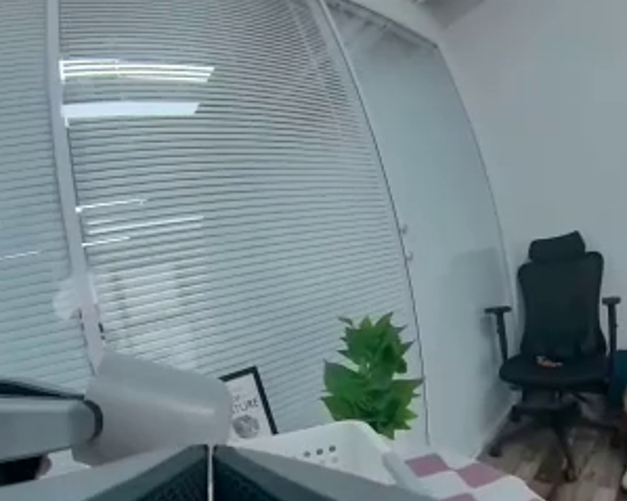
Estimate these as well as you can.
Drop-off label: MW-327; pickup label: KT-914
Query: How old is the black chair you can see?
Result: Can't tell from the photo.
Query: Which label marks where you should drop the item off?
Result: MW-327
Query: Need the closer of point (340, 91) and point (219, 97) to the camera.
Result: point (219, 97)
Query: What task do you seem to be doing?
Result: Perhaps handling something near a white basket.
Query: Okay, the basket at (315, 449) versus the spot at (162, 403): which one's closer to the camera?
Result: spot at (162, 403)
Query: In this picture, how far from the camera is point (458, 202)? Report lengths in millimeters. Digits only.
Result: 1612
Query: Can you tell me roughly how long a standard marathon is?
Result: A standard marathon is about 42.2 kilometres long.
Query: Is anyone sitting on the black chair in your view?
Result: No, nobody is.
